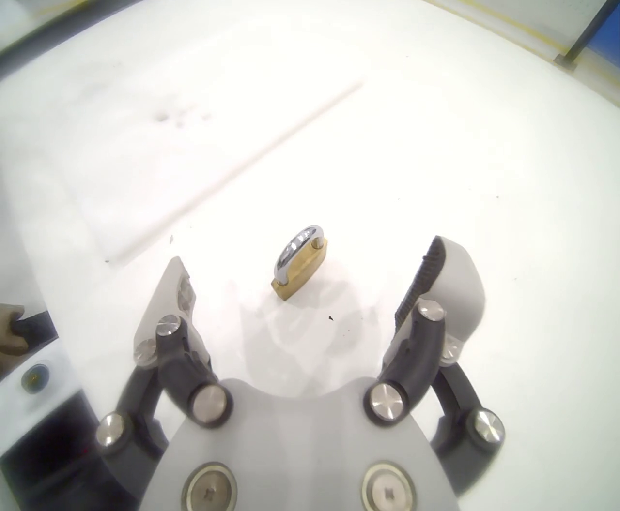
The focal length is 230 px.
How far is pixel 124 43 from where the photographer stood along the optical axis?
29.5 cm

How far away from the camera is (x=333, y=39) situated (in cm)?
28.2

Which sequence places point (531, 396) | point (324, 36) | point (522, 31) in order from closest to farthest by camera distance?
point (531, 396), point (324, 36), point (522, 31)

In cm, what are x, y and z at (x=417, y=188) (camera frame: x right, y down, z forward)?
(9.6, -4.9, 19.7)

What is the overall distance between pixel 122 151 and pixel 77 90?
0.149 m

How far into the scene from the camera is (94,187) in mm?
202

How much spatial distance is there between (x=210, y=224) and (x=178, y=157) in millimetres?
81

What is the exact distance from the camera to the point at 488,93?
9.58 inches

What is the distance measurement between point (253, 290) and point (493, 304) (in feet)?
0.565

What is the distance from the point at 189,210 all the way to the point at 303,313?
126 mm

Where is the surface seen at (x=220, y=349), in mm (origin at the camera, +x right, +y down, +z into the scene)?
(-57, 68, 154)

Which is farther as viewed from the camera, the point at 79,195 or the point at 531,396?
the point at 79,195

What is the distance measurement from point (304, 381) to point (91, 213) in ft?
0.729

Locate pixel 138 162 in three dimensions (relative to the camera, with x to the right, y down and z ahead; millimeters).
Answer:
(-156, -78, 211)

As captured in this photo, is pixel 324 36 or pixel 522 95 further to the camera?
pixel 324 36

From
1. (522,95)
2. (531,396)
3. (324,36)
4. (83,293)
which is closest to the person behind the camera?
(531,396)

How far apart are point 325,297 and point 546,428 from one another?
164 mm

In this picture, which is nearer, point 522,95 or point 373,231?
point 373,231

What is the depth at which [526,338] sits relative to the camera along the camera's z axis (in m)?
0.150

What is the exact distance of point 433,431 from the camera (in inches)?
5.22

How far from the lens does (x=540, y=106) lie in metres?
0.235

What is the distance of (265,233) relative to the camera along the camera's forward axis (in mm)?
183

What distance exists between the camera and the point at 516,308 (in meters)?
0.158
